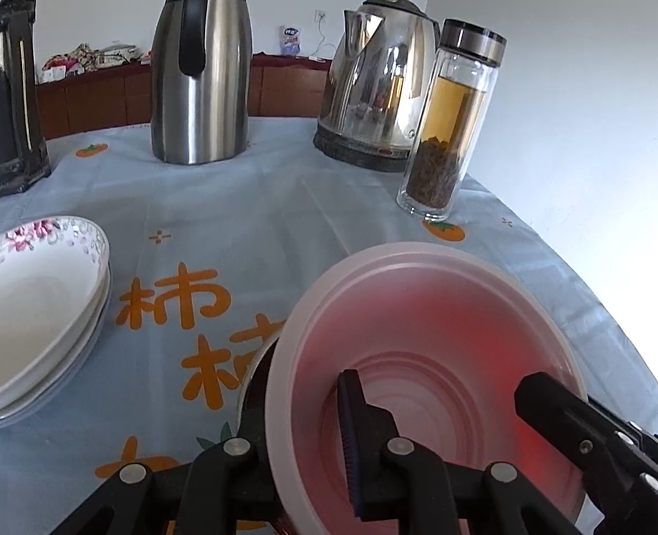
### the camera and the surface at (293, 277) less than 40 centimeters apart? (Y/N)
Y

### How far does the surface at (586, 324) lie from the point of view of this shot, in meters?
0.274 meters

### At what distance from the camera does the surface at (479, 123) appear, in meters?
0.303 meters

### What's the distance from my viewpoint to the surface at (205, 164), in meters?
0.379 meters

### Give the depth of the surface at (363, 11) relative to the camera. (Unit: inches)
13.7 inches

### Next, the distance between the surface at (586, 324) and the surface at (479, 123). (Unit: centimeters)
23.2 centimeters

